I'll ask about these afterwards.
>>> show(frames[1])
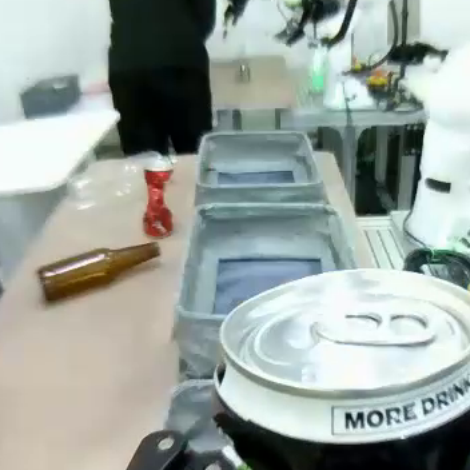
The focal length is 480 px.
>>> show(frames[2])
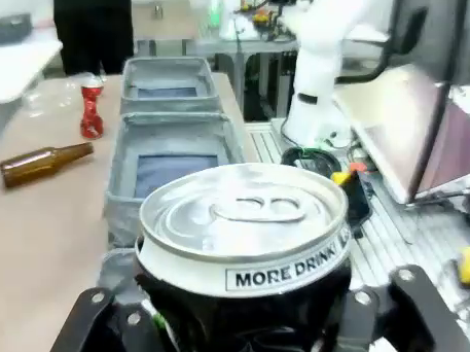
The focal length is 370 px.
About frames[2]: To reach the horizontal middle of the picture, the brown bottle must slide right.
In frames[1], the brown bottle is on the left.
